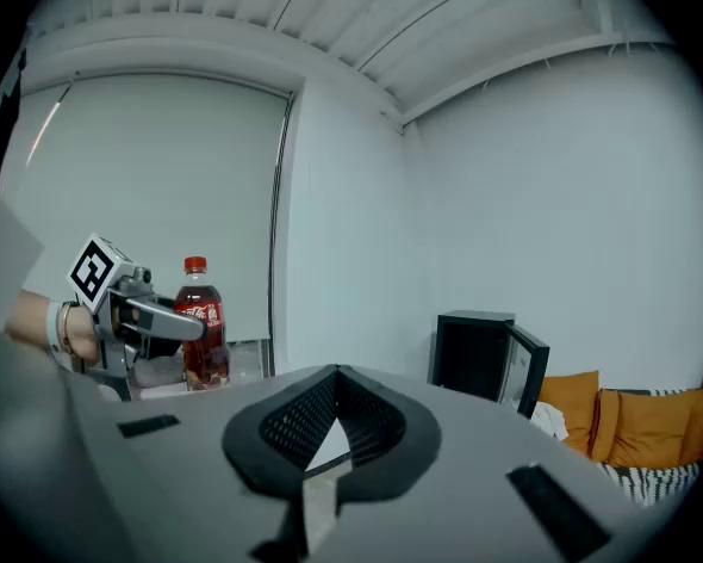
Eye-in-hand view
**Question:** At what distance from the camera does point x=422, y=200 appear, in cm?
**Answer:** 134.0cm

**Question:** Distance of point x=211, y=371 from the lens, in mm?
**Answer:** 178mm

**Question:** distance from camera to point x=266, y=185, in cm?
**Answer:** 87.9cm

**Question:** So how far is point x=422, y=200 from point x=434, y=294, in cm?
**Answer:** 74.2cm

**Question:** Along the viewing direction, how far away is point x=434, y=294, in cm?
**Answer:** 126.6cm

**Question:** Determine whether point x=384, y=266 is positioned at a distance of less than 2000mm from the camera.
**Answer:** yep

